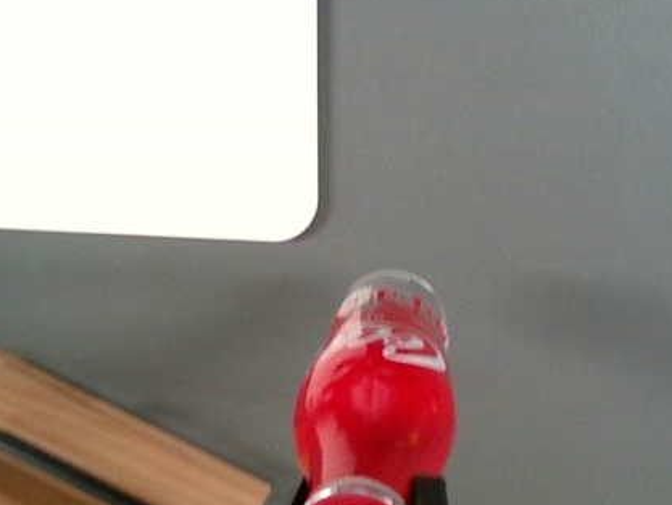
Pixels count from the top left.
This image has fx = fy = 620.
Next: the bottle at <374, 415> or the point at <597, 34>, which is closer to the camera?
The bottle at <374, 415>.

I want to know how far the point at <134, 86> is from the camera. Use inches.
About 18.8 inches.

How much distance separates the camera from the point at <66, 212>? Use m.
About 0.509 metres.

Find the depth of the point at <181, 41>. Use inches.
About 18.3 inches.

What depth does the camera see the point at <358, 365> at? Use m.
About 0.184 metres.

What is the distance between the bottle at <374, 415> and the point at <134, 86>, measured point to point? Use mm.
About 385 millimetres.

